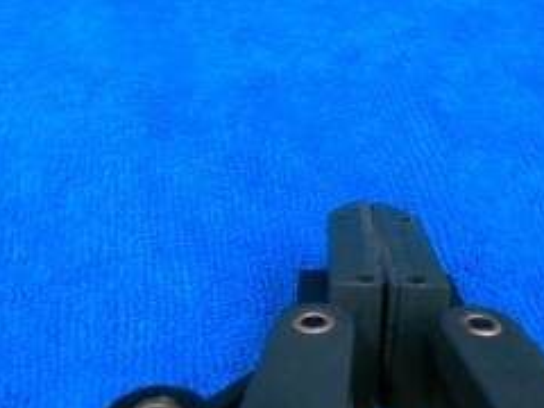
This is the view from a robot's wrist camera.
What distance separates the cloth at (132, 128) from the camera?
163 millimetres
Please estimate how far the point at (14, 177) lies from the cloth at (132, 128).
36 millimetres
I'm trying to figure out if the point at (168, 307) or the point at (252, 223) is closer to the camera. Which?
the point at (168, 307)
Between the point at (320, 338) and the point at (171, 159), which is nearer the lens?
the point at (320, 338)
